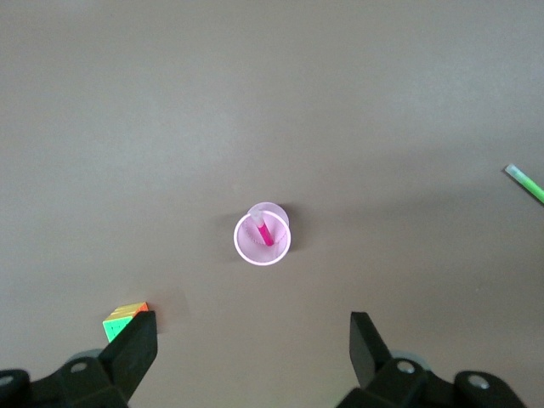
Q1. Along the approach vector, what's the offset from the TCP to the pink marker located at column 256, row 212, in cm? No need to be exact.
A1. 35 centimetres

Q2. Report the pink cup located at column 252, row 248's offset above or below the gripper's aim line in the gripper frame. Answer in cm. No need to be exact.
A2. Down by 5 centimetres

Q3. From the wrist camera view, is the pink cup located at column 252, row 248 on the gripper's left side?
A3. Yes

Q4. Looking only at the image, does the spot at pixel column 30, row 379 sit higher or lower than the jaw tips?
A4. Lower

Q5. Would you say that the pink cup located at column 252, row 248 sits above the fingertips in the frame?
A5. Yes

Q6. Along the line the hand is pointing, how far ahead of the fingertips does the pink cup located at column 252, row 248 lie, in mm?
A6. 411 millimetres

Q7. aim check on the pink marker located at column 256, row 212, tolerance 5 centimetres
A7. Yes

